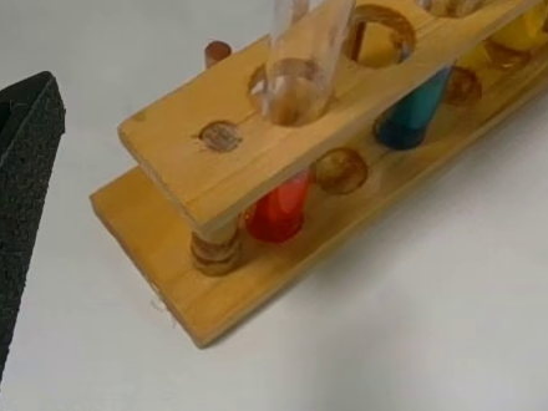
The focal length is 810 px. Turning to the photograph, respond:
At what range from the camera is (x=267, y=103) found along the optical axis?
20.3 centimetres

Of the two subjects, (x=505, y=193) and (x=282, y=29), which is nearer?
(x=282, y=29)

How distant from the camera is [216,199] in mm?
192

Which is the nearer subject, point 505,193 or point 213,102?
point 213,102

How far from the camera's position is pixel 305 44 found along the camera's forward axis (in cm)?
18.0

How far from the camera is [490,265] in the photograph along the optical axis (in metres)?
0.28

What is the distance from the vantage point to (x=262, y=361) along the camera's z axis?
26.5cm

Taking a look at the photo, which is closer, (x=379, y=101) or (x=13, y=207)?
(x=13, y=207)

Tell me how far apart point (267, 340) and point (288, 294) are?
1.7 centimetres

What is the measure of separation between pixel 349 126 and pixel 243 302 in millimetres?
79

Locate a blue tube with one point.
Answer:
(410, 112)

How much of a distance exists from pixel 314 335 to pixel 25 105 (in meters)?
0.17

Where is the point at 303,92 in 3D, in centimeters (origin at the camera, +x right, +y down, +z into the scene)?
(0.7, -2.8, 19.6)

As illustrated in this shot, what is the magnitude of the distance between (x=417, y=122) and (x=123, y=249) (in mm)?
108

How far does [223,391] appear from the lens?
260 mm

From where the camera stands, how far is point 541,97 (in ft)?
1.04

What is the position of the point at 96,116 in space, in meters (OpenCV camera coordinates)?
(-0.068, -0.035, 0.309)

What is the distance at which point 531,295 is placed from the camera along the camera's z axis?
0.909ft
